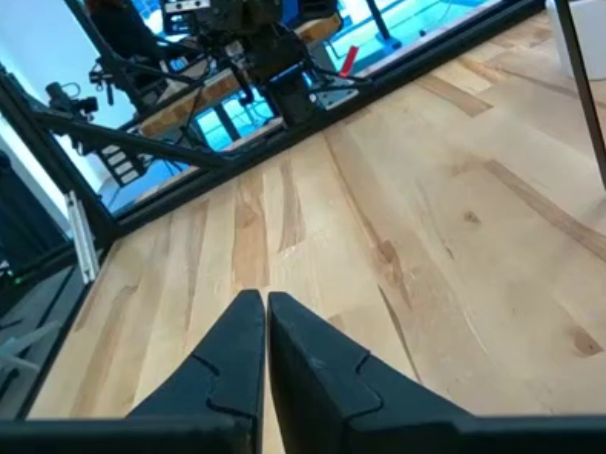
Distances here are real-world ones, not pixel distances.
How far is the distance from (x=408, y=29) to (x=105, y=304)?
11.960 feet

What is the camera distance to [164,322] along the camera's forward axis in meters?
0.488

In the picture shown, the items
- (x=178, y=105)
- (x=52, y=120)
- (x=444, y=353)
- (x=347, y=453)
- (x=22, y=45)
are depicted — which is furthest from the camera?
(x=22, y=45)

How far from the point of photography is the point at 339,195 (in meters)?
0.538

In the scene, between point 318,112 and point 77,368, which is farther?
point 318,112

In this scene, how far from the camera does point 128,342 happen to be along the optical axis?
49.0 centimetres

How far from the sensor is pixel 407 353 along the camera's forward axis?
1.043 ft

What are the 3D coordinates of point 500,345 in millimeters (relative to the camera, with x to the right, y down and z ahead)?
(107, 66, 293)

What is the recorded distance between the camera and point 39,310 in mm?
2965

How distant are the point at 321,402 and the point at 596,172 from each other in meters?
0.376

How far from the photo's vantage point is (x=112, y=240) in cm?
77.5

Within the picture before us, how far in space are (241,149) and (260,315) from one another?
706 millimetres

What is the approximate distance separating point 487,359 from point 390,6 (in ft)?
14.600

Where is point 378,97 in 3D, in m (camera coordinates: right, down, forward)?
(0.104, -0.185, 0.737)

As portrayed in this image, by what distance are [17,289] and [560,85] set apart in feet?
2.766

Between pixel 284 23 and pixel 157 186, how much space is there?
465mm

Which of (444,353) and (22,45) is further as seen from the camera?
(22,45)

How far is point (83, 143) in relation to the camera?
0.727m

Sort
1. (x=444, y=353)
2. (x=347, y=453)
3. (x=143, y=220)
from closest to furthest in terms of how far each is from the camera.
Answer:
(x=347, y=453) < (x=444, y=353) < (x=143, y=220)

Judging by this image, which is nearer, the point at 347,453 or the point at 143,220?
the point at 347,453

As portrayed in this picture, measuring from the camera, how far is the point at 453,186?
1.487 ft

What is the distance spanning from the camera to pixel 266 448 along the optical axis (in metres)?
0.302

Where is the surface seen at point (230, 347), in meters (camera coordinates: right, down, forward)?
(-0.011, 0.018, 0.076)
